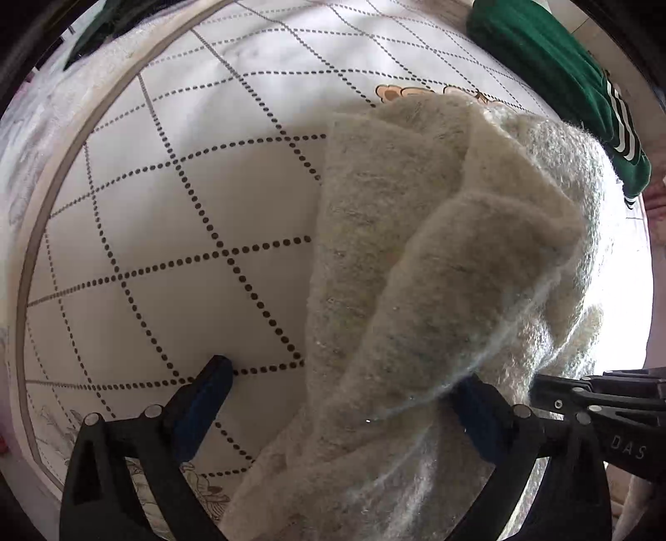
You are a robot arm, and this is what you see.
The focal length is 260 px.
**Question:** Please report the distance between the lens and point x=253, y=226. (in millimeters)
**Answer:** 109 millimetres

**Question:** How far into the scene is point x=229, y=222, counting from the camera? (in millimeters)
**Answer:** 107 millimetres

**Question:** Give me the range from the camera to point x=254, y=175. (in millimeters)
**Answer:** 111 millimetres

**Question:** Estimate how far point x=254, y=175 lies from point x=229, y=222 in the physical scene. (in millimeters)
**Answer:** 26 millimetres

